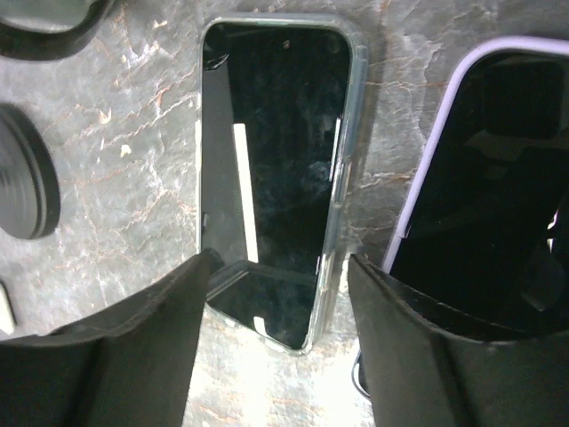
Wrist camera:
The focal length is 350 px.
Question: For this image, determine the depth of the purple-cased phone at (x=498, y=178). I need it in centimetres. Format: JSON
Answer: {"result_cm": 11.0}

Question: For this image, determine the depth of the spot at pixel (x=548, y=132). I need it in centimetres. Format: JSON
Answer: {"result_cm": 10.0}

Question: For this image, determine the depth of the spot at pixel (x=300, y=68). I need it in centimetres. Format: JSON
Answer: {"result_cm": 13.3}

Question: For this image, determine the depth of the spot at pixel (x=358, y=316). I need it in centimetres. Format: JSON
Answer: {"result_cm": 13.2}

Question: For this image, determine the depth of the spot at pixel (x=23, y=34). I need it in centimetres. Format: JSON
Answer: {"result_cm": 12.3}

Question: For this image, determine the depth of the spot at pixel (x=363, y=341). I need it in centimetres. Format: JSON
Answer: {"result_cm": 12.6}

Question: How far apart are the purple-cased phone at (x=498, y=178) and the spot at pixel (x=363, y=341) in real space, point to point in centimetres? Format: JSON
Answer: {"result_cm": 7.2}

